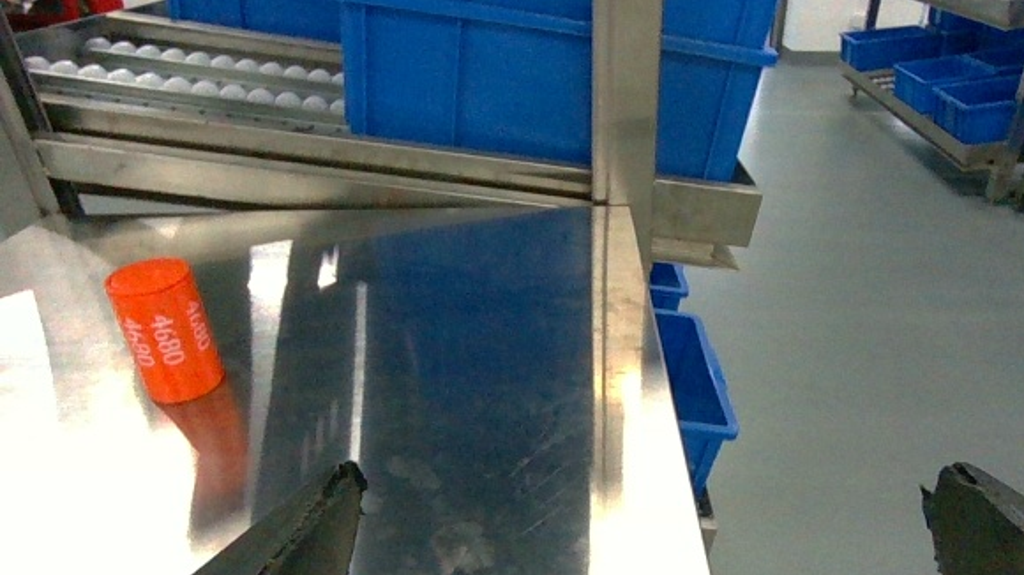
What size is the capacitor at (165,328) along its longest edge? Answer: 9.4cm.
How far from the camera would you say the capacitor at (165,328) is? Answer: 43.2cm.
